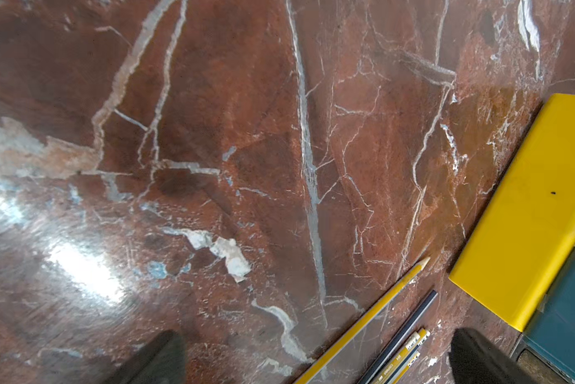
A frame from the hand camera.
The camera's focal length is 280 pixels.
Measured from the fingertips, the yellow pencil at (320, 364) is 15.8 centimetres away.
